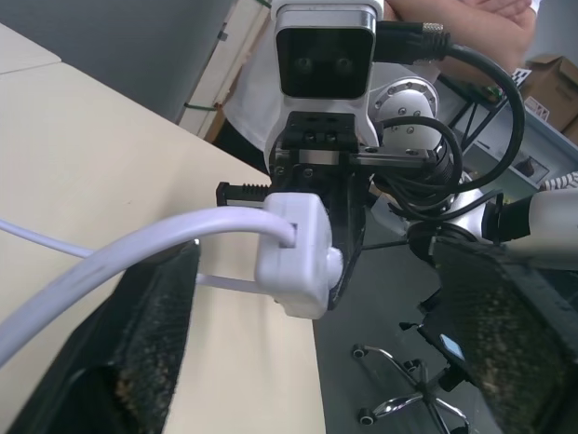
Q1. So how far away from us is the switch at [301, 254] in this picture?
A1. ~90 millimetres

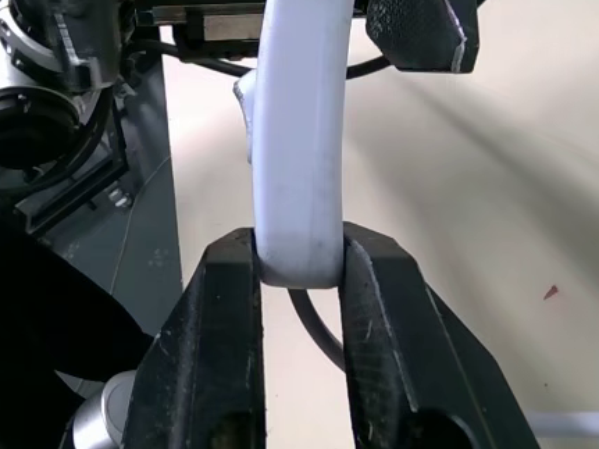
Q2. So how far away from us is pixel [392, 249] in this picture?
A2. ~82 millimetres

